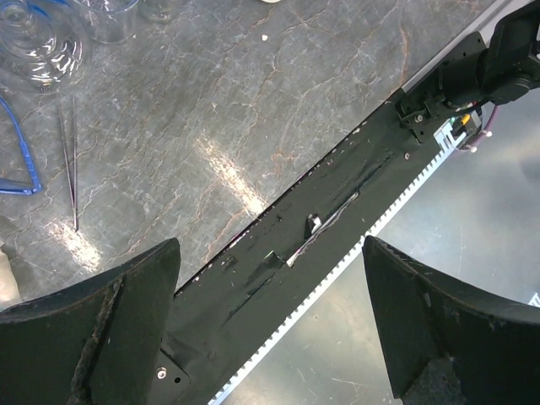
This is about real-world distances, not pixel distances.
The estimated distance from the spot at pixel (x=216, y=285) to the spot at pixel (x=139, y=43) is 10.1 in.
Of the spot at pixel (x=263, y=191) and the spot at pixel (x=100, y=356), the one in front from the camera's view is the spot at pixel (x=100, y=356).
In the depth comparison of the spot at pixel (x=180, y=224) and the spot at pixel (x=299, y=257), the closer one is the spot at pixel (x=180, y=224).
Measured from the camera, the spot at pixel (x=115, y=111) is 12.2 in away.
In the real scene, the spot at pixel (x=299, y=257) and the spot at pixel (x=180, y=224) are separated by 5.7 in, point to point.
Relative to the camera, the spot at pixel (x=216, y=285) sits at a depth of 14.1 in.
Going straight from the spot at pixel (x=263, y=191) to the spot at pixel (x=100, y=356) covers 11.9 in.
